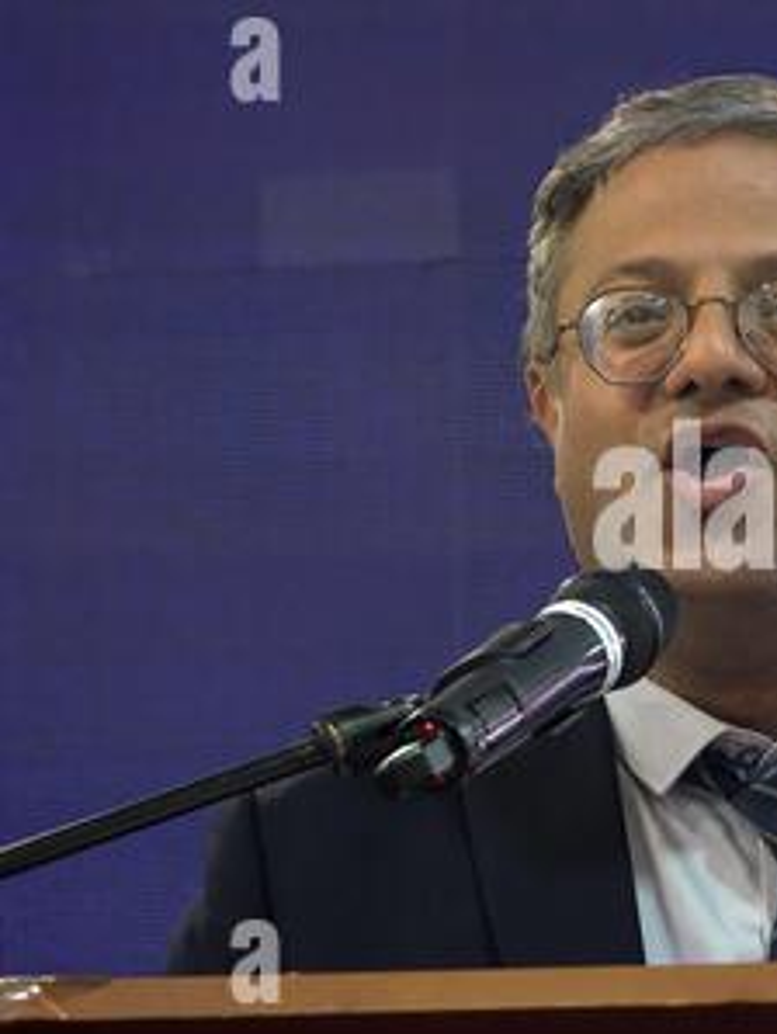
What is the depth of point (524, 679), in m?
2.520
